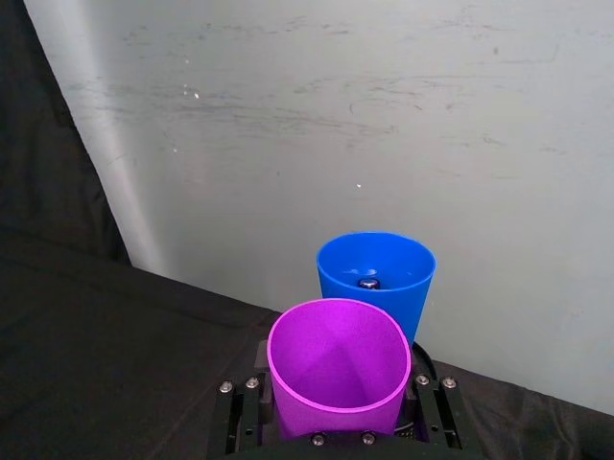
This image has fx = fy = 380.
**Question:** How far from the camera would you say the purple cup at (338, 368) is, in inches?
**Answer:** 6

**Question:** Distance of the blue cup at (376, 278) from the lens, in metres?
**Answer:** 0.23

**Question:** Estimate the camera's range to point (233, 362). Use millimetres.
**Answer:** 370

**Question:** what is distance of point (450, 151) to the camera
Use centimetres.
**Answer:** 56

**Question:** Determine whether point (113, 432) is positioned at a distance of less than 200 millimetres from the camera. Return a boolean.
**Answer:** False

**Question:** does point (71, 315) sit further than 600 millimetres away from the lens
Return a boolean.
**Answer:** False

